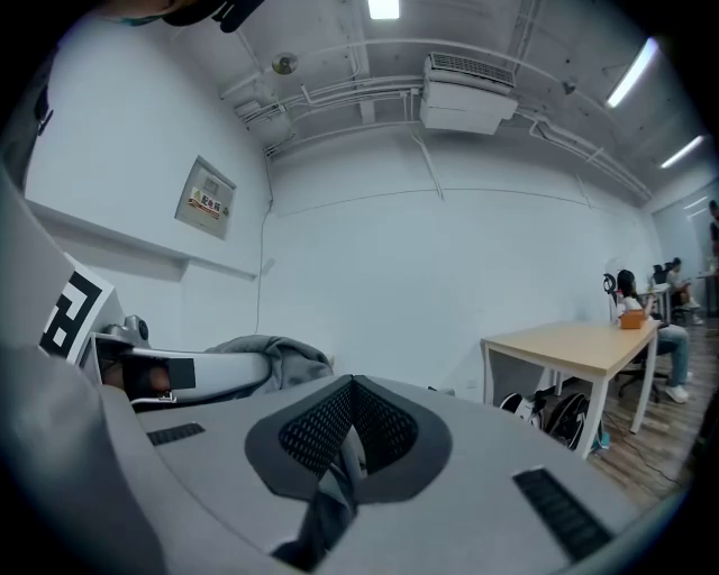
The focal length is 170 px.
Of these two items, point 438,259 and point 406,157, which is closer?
point 438,259

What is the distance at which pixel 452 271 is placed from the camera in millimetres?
1190

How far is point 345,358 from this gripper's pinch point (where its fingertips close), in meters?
1.230

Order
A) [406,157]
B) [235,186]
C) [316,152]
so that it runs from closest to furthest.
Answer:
[235,186], [406,157], [316,152]

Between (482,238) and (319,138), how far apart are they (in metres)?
1.857

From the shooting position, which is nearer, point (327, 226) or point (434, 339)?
point (434, 339)

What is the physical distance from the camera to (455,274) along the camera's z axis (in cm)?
118.3

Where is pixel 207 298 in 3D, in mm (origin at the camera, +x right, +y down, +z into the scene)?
(-982, 52, 880)

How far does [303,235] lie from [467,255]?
53.82 inches

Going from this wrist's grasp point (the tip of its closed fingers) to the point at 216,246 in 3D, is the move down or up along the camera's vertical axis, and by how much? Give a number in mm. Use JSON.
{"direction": "up", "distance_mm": 348}

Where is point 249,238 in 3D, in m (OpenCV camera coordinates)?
(-0.914, -0.431, 1.244)

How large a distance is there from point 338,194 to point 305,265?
706 millimetres

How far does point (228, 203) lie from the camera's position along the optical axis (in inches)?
40.35

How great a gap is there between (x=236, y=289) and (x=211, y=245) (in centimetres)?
38.1

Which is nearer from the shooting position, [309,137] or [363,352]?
[363,352]

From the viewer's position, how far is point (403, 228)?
1281mm

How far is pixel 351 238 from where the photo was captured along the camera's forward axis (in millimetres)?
1336

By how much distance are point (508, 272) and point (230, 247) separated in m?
2.153

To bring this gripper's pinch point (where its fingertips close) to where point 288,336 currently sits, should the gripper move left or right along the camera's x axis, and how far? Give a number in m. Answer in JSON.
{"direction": "left", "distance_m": 0.586}

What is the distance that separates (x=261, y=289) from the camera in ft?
4.638

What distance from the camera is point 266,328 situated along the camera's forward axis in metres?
1.362

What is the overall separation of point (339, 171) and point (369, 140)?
50.2 centimetres

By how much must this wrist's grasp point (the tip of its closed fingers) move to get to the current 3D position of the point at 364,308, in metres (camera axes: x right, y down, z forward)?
(0.045, 0.083, 1.152)

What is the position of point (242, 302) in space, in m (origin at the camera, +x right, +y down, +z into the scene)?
(-0.925, 0.099, 1.183)

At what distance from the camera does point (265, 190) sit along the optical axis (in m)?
1.427

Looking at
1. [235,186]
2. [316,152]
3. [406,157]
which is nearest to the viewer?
[235,186]

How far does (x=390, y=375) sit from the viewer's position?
117.3 centimetres
